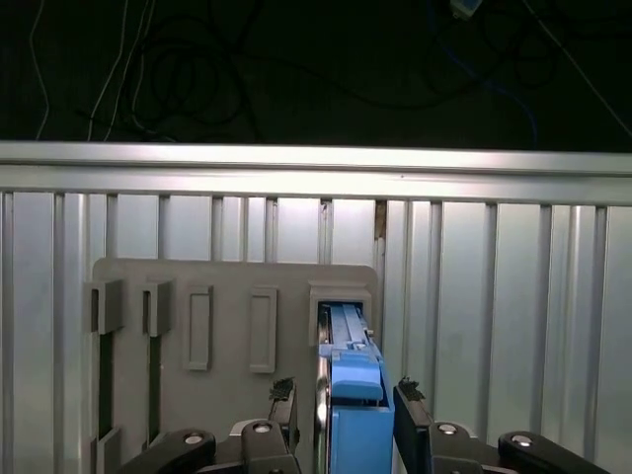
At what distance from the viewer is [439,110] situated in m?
1.078

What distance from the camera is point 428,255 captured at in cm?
28.5

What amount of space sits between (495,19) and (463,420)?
113.9cm

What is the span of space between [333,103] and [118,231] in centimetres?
90.8

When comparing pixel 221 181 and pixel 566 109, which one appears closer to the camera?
pixel 221 181

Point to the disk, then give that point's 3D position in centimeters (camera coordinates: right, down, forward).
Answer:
(355, 385), at (1.3, 4.7, 12.8)

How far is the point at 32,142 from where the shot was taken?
28.9 centimetres

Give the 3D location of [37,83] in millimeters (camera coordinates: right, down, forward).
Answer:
(-833, -473, 1154)

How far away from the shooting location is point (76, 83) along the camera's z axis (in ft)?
3.764

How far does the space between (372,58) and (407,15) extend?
15.1 centimetres

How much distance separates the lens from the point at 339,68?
3.560 ft

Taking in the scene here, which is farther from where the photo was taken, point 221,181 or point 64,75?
point 64,75

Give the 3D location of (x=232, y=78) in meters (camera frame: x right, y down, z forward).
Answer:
(-0.237, -0.465, 1.107)

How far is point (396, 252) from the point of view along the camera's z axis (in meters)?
0.285

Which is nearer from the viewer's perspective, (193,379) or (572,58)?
(193,379)

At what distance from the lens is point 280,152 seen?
284 millimetres

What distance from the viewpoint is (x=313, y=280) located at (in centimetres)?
27.6

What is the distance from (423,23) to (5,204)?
1.104 meters
